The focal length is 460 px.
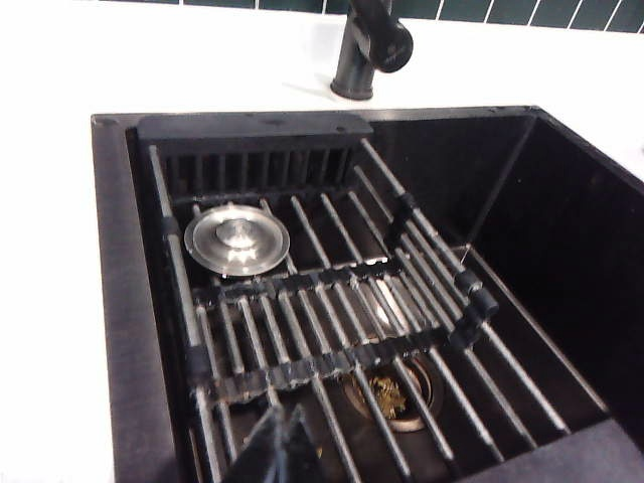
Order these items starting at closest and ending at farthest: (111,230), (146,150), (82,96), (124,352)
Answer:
(124,352) < (111,230) < (146,150) < (82,96)

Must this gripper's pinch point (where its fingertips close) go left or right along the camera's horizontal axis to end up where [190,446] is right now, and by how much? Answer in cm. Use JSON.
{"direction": "left", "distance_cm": 5.9}

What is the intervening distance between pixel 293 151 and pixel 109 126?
154 millimetres

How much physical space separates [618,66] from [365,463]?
2.391 ft

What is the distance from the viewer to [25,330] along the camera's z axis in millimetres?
226

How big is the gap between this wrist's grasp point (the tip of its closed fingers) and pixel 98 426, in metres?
0.144

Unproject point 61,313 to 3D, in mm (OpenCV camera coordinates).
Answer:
(-138, 36, 237)

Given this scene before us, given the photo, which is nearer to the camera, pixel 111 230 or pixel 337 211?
pixel 111 230

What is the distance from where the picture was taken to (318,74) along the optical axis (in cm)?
52.7

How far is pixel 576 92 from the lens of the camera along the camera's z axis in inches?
25.15

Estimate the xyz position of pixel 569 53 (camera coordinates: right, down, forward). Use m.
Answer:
(0.354, -0.281, 0.682)

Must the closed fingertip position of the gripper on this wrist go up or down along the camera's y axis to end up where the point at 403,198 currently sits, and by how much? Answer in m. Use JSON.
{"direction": "up", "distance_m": 0.074}

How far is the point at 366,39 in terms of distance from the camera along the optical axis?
42.2 cm

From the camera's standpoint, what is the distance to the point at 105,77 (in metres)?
0.434

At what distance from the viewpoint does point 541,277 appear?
0.559 metres

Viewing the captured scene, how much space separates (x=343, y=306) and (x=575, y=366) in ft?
1.086

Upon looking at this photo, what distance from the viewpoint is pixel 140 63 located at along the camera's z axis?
0.468 meters

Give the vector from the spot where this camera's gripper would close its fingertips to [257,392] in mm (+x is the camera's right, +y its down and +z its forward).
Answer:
(-38, 59, 201)

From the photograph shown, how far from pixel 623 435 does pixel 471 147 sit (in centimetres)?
36.8

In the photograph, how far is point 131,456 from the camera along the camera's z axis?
19.1cm

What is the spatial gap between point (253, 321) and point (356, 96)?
0.919 ft

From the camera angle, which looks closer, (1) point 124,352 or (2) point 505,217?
(1) point 124,352

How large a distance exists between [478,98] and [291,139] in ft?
0.914

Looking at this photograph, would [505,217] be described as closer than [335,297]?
No

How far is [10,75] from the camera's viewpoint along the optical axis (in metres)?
0.409

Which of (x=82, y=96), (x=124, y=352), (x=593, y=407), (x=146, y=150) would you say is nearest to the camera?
(x=124, y=352)

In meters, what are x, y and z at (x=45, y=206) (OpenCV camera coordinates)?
(-0.181, -0.023, 0.293)
